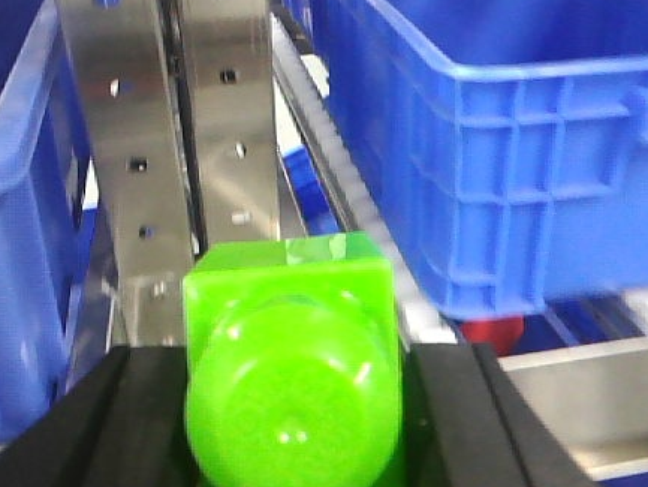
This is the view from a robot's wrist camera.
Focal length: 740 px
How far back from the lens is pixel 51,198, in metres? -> 0.411 metres
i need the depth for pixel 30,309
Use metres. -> 0.366 metres
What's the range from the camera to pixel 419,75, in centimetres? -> 43.8 centimetres
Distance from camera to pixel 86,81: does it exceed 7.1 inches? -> yes
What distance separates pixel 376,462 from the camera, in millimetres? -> 97 millimetres
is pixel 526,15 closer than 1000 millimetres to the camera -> yes
